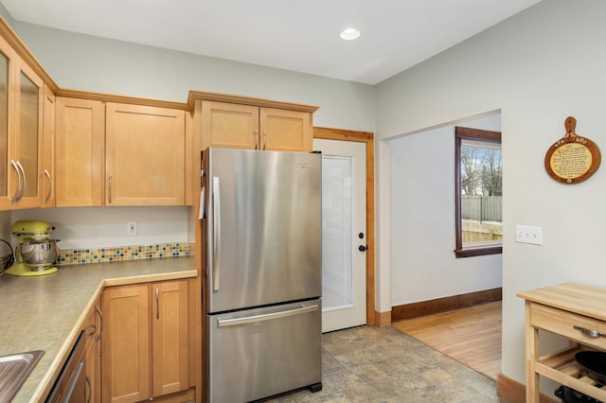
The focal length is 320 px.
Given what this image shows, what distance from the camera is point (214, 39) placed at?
2553 mm

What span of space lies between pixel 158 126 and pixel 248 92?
36.9 inches

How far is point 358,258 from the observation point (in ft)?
11.5

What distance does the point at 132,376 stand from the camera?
2.07 metres

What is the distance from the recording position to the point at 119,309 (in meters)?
2.03

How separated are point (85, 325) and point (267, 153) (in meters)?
1.38

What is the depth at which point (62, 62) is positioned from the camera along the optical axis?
2400mm

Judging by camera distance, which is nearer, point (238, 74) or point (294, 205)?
point (294, 205)

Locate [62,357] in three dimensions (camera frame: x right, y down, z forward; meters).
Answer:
(-0.83, 0.54, 1.12)

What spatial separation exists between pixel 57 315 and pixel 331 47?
2569 millimetres

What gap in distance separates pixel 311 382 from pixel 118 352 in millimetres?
1312

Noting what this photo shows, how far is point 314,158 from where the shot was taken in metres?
2.35

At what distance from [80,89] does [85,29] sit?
444 millimetres

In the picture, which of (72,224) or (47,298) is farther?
(72,224)

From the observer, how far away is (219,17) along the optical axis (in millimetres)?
2252

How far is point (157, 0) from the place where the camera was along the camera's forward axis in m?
2.05

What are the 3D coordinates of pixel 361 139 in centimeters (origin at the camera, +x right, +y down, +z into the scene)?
(63, -67, 351)

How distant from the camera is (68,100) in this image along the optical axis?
2203 mm

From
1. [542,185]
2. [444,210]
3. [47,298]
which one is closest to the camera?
[47,298]

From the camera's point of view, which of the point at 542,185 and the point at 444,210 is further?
the point at 444,210

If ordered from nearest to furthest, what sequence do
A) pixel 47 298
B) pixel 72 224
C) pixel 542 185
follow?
pixel 47 298 < pixel 542 185 < pixel 72 224

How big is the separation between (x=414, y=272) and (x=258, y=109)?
2.61m

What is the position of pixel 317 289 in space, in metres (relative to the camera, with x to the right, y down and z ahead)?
(0.11, 0.65, 2.39)
